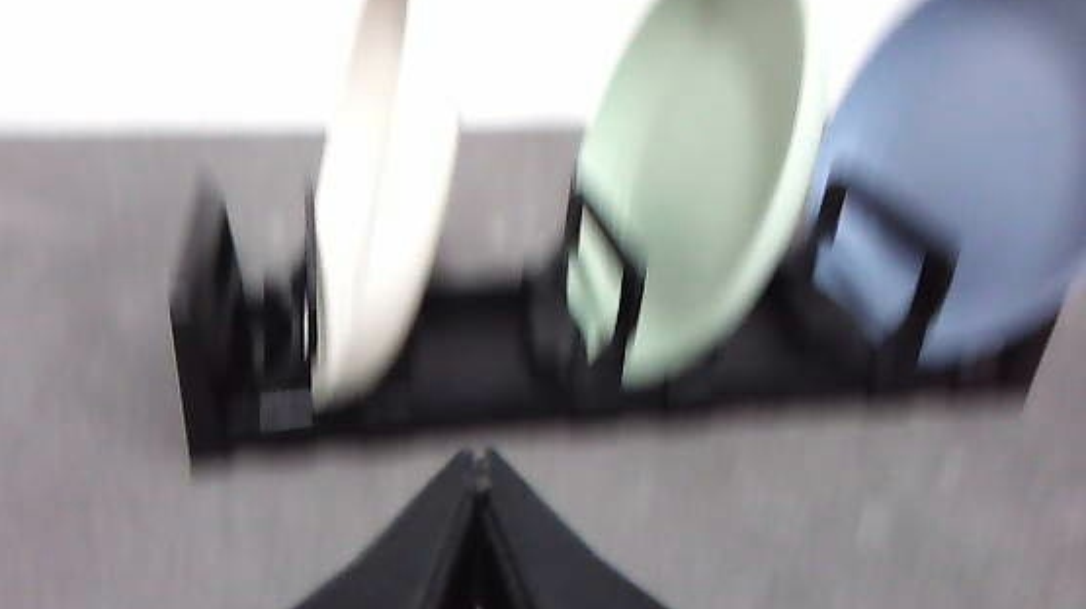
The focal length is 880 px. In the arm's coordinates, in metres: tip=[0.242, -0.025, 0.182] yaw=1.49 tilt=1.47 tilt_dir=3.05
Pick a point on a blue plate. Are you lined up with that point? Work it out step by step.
Blue plate: at (979, 153)
Going straight down, the gripper lands: below the image
Error right in the image ≈ 0.259 m
Error up in the image ≈ 0.342 m
Image right, in the arm's axes = (cos(yaw), sin(yaw)) = (cos(1.49), sin(1.49)) = (0.081, 0.997)
Image up, in the arm's axes = (-sin(yaw), cos(yaw)) = (-0.997, 0.081)
Move = error right × image right + error up × image up = 0.259 × (0.081, 0.997) + 0.342 × (-0.997, 0.081) = (-0.320, 0.286) m
Target = tip + move = (0.242, -0.025) + (-0.320, 0.286) = (-0.078, 0.261) m
Length of the move = √((-0.320)² + 0.286²) = 0.429 m
Lined up (within 0.02 m)? 0.429 ≥ 0.02, so no
